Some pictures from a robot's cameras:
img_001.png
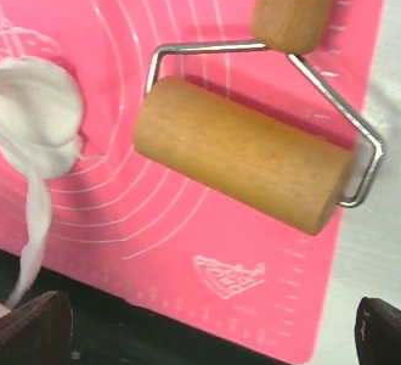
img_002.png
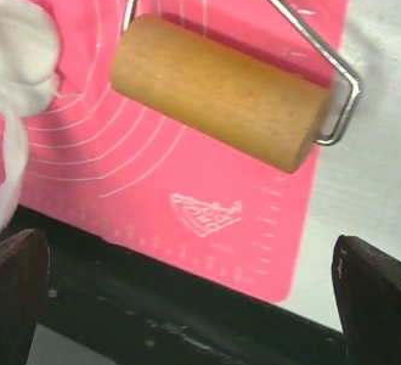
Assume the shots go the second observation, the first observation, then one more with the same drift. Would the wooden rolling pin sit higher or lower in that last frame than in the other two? lower
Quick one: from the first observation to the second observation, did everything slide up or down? up
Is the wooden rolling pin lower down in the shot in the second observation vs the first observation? no
